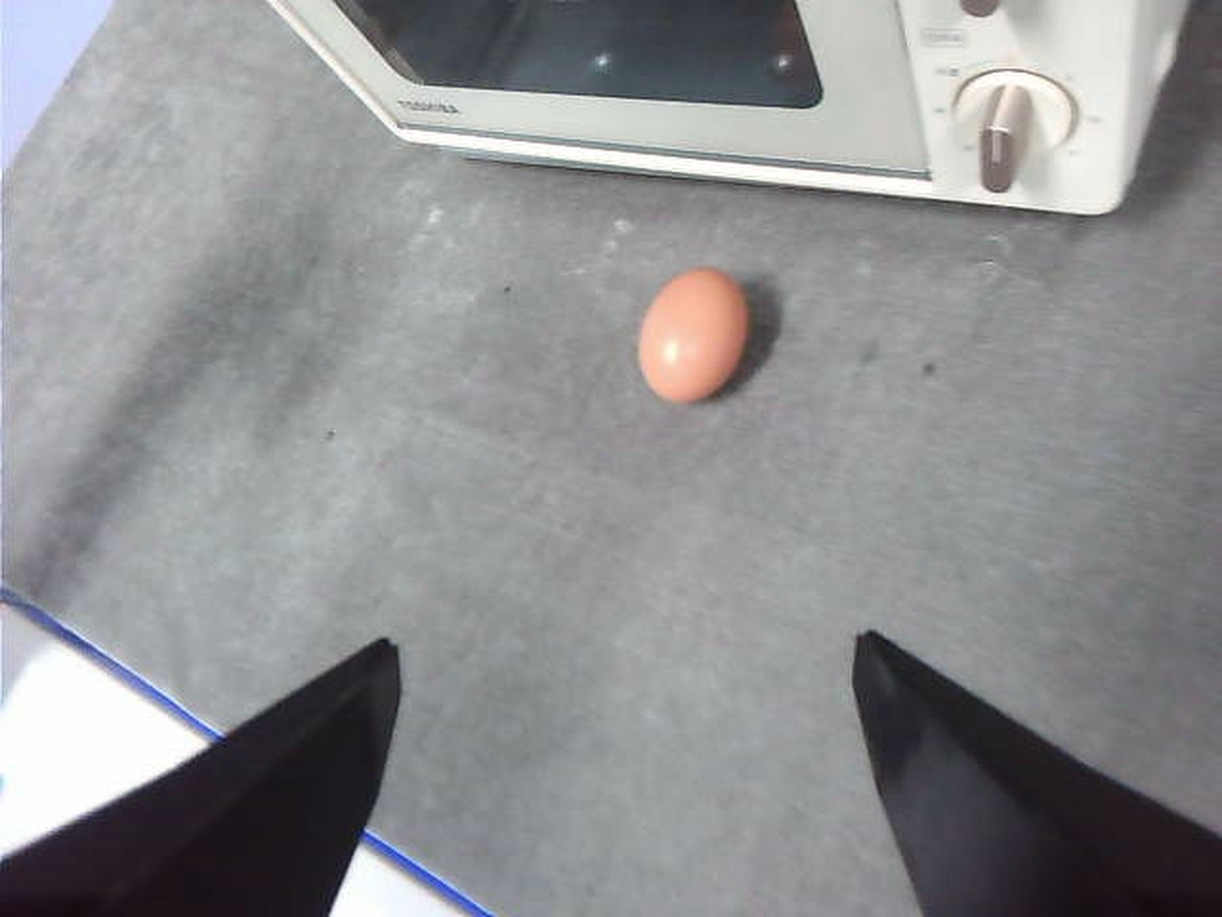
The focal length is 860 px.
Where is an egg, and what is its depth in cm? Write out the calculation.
Position in the image: (694, 329)
Edge pixels: (662, 397), (725, 273)
Span in the image = √((725 − 662)² + (397 − 273)²) = 139 px
Actual span ≈ 5.8 cm
Distance = focal length × actual span ÷ span in the image = 860 × 5.8 ÷ 139 = 35.9 cm
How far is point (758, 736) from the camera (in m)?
0.31
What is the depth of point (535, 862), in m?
0.33
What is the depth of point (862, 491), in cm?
32.8
